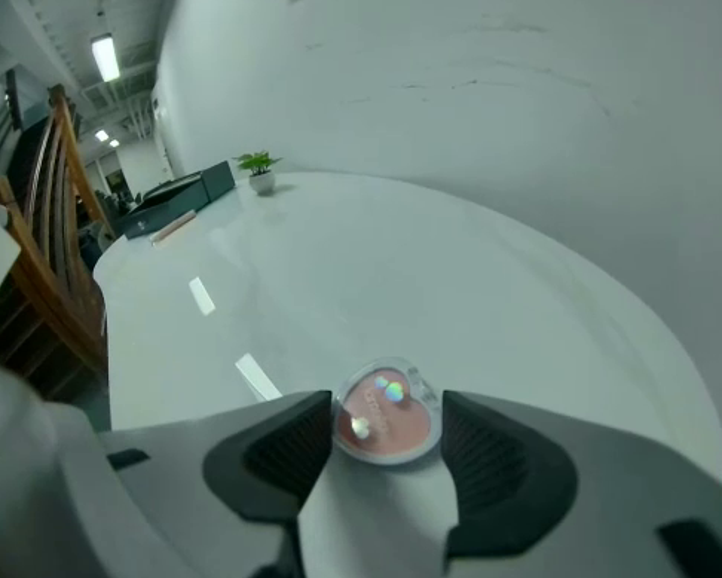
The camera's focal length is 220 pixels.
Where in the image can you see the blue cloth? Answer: Not in frame.
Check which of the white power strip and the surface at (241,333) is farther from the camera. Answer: Not in view.
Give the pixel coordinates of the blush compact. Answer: (386,424)
